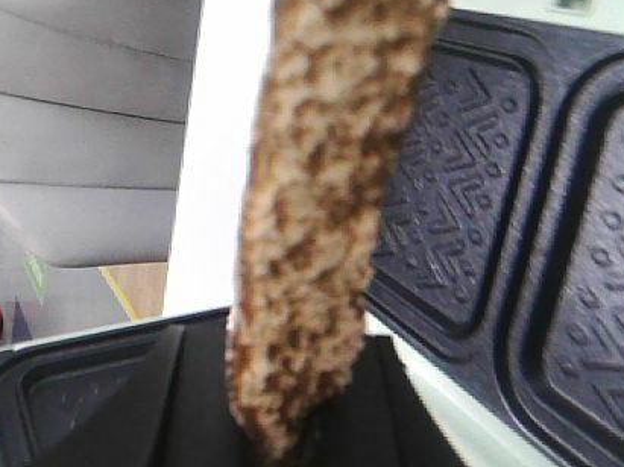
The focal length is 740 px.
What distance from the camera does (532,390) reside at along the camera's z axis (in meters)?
0.268

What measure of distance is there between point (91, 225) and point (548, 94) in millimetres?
1041

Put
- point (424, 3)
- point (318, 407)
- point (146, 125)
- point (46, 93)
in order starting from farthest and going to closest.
1. point (146, 125)
2. point (46, 93)
3. point (318, 407)
4. point (424, 3)

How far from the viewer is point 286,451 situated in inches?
3.79

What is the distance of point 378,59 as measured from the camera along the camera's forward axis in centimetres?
7.5

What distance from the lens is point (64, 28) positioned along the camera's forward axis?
1.114 m

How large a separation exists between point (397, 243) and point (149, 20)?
2.958 ft

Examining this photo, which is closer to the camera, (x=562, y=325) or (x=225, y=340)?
(x=225, y=340)

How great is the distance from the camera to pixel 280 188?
8.0cm

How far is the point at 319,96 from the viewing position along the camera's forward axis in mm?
76

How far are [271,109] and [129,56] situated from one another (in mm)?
1165

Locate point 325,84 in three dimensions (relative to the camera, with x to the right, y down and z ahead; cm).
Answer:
(0.1, -1.5, 7.5)

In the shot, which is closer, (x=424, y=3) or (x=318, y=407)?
(x=424, y=3)

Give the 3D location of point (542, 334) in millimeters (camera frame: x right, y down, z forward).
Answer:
(81, 35, 266)

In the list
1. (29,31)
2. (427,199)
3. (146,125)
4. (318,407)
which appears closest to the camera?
(318,407)

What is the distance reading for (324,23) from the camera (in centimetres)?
7.3

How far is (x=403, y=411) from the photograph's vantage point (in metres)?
0.094

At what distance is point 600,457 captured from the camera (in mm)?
245

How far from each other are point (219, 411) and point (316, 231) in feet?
0.091

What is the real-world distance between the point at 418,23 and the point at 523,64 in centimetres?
21.2

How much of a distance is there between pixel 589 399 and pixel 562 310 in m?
0.030

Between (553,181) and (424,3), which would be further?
(553,181)

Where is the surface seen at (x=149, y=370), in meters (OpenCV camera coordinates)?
(-0.021, 0.018, 0.097)
